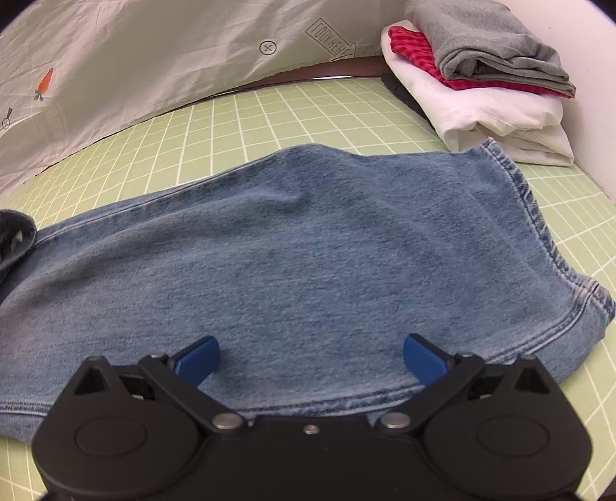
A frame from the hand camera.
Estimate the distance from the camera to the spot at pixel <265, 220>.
8.0 in
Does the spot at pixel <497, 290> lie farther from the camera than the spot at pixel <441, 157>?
no
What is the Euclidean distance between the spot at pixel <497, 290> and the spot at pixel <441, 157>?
5.3 in
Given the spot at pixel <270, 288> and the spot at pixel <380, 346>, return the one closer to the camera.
the spot at pixel <380, 346>
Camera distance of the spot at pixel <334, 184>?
8.1 in
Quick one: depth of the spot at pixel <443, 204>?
7.8 in
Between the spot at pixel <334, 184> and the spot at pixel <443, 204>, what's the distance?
3.3 in
